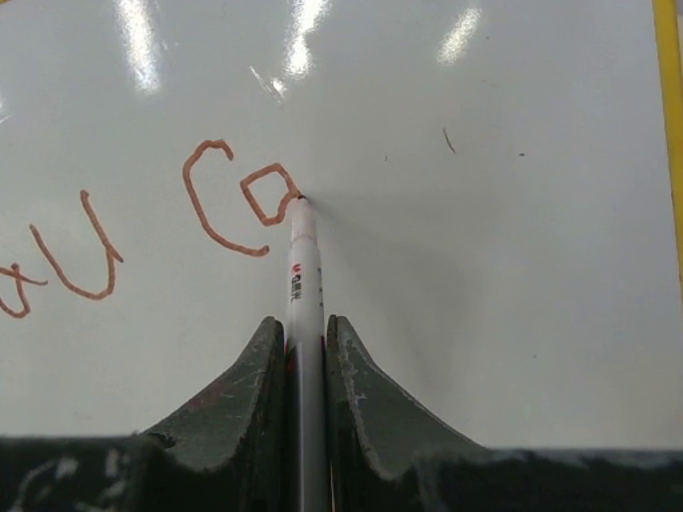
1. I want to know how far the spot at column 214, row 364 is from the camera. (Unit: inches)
9.5 inches from the camera.
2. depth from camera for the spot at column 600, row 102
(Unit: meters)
I'd say 0.183 meters.
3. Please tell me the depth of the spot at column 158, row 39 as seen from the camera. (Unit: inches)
That's 7.2 inches.
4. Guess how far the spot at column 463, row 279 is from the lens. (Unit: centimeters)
I'd estimate 21.6 centimeters.
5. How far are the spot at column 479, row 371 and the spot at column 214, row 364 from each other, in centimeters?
About 10.9 centimeters, straight-line.
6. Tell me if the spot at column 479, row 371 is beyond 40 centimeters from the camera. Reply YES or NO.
NO.
